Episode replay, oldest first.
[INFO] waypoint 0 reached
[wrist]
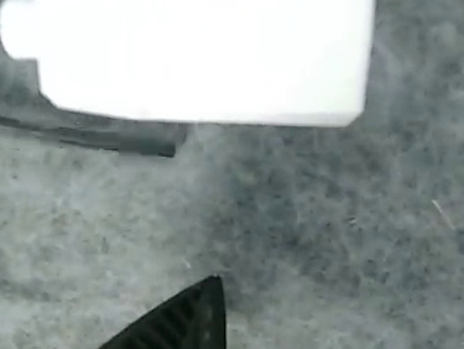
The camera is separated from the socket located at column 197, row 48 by 8.7 cm.
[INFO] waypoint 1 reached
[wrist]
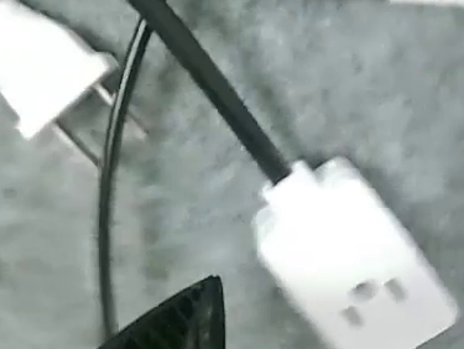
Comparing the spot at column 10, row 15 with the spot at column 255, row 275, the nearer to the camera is the spot at column 10, row 15.
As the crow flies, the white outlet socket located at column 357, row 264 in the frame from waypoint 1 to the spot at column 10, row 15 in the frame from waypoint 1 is 9.4 cm.
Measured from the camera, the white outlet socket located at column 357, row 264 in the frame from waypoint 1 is 13.3 cm away.
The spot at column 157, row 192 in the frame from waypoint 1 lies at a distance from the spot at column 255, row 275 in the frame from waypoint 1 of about 3.5 cm.
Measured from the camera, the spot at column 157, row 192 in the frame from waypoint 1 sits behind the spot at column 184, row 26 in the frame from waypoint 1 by 2.4 cm.
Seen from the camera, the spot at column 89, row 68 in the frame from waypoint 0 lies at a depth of 8.9 cm.
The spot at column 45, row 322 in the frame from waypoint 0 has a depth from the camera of 12.8 cm.
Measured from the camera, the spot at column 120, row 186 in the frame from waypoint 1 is 13.8 cm away.
